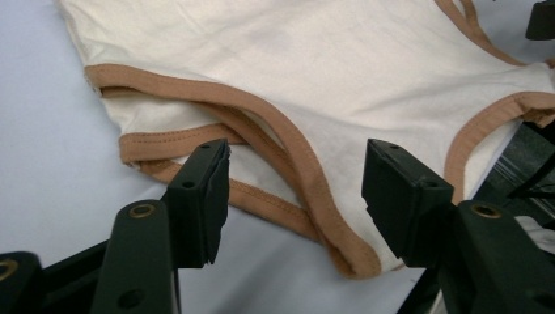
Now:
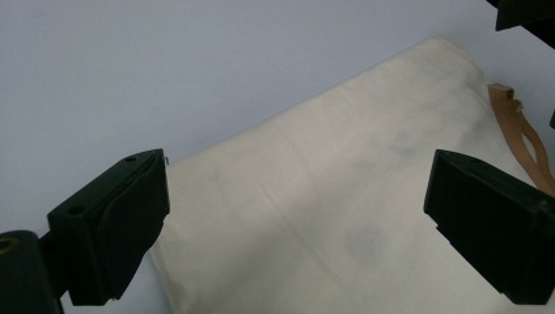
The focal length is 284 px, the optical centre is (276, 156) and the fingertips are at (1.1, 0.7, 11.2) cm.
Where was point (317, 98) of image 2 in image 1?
out of view
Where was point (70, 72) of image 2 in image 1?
out of view
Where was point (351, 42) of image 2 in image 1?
out of view
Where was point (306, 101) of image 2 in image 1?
out of view
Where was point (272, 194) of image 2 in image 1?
[188, 10]
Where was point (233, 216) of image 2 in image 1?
[149, 21]
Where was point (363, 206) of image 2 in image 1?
[273, 20]
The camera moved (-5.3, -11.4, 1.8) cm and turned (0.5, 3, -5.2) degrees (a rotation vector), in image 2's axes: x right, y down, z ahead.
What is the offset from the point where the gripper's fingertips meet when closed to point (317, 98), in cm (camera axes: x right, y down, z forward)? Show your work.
Same point in image 1: out of view, so can't triangulate
Estimated depth ≈ 19.4 cm
Right of the camera = (x − centre x) × depth / focal length = (317 − 276) × 19.4 / 284 = 2.8 cm
Down from the camera = (y − centre y) × depth / focal length = (98 − 156) × 19.4 / 284 = -4.0 cm
Offset = (right, down, depth) − fingertips = (2.8, -4.0, 19.4) − (1.1, 0.7, 11.2) = (1.7, -4.7, 8.2) cm
Is that point where the fingertips would close? no
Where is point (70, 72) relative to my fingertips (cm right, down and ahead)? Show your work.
Same point in image 1: out of view, so can't triangulate
Estimated depth ≈ 15.6 cm
Right of the camera ≈ -11.5 cm
Down from the camera ≈ -4.7 cm
Offset = (right, down, depth) − fingertips = (-11.5, -4.7, 15.6) − (1.1, 0.7, 11.2) = (-12.6, -5.4, 4.4) cm
Is that point where the fingertips would close? no
